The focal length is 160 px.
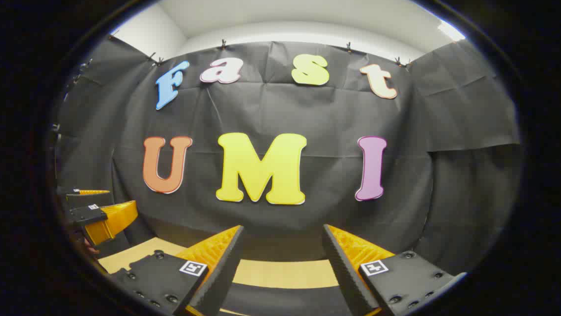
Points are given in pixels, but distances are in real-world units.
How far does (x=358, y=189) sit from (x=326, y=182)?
13.3 centimetres

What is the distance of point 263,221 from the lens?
46.5 cm

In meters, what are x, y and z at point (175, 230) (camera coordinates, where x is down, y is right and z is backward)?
(0.301, -0.394, -0.437)

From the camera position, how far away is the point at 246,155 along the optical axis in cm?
48.6

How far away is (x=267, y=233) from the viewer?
0.464 metres

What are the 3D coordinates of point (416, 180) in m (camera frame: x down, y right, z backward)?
(0.108, 0.611, -0.509)

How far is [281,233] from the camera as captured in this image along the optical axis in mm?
466

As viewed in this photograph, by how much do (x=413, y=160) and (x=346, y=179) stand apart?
0.375 m

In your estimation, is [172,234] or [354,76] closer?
[172,234]

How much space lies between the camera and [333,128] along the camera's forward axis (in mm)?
526

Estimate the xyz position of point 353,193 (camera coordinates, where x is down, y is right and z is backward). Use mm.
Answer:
(142, 257, -503)

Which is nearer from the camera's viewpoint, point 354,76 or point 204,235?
point 204,235

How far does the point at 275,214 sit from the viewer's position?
470mm

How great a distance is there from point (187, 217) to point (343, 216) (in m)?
0.548

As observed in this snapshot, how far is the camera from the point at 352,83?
564 millimetres

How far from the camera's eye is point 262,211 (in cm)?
46.8

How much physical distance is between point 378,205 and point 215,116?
2.350 ft

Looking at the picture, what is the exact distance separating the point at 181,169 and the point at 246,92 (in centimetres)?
38.8

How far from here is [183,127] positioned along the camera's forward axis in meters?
0.491

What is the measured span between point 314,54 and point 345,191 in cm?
68.1
